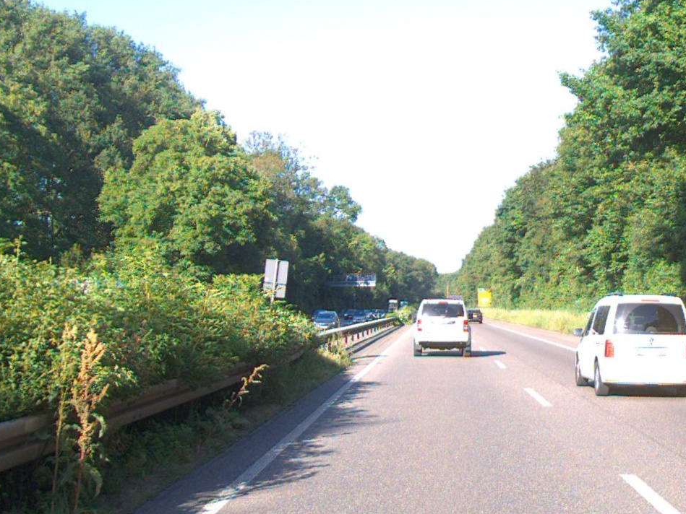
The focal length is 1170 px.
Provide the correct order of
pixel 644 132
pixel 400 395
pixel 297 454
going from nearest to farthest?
pixel 297 454 → pixel 400 395 → pixel 644 132

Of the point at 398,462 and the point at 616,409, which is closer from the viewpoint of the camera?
the point at 398,462

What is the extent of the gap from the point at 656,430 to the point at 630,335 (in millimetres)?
5424

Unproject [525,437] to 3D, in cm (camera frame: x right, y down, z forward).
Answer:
(215, 203, 1358)

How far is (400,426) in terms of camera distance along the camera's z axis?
14.8 m

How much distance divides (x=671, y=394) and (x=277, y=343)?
7126mm

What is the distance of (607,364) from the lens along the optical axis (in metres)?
20.0

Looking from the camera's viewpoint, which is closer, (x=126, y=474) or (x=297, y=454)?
(x=126, y=474)

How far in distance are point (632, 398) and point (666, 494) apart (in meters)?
10.3

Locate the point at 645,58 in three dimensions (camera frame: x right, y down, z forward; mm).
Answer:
(9591, -6031, 36654)

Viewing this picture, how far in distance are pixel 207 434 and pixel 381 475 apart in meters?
3.47

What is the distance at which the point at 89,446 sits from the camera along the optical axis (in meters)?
9.19

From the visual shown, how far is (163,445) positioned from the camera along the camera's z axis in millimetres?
11539

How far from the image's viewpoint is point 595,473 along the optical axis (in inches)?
414

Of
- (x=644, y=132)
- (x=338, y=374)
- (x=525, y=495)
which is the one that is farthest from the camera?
(x=644, y=132)

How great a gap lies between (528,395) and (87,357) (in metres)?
12.6

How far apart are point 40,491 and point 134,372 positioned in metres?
1.03

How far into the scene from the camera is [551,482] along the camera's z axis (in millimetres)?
9965

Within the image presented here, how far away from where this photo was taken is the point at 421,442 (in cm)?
1293

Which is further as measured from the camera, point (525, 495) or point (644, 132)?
point (644, 132)

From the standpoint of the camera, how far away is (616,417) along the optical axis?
52.3 feet

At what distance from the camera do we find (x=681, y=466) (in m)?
10.9

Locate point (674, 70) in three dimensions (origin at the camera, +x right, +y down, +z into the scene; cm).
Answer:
(1041, -562, 3614)
